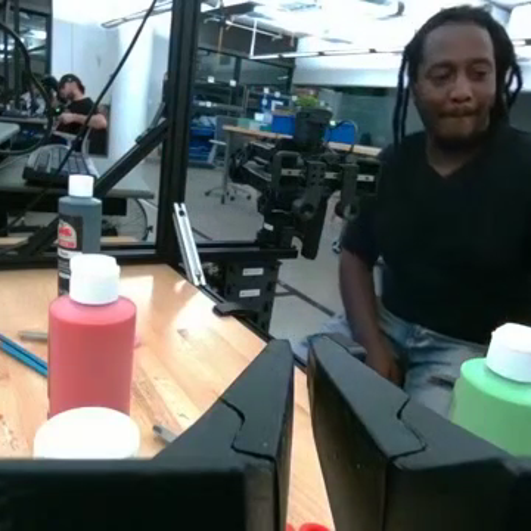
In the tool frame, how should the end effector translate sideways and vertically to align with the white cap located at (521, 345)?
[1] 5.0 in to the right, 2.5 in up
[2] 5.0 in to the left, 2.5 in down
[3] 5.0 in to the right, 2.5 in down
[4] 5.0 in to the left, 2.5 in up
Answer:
3
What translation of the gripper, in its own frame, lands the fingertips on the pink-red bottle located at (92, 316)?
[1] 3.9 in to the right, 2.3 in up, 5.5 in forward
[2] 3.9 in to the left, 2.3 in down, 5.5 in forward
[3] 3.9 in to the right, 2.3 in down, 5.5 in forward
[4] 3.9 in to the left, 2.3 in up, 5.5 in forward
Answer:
2
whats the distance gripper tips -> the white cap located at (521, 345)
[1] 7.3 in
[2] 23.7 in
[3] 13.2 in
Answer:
1
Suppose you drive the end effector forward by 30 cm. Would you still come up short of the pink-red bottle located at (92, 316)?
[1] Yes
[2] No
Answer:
2
